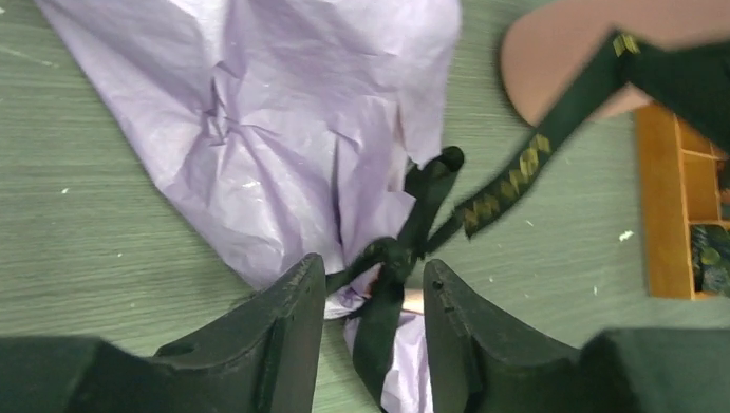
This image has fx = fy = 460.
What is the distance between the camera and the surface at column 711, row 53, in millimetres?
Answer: ~160 mm
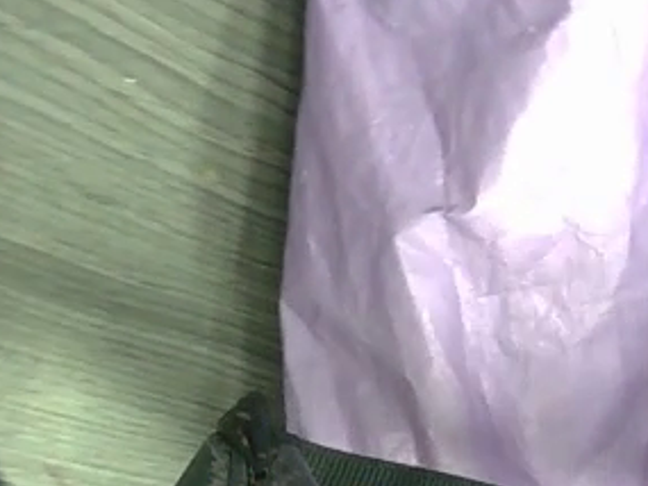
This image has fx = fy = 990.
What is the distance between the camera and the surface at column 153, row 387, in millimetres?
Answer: ~220 mm
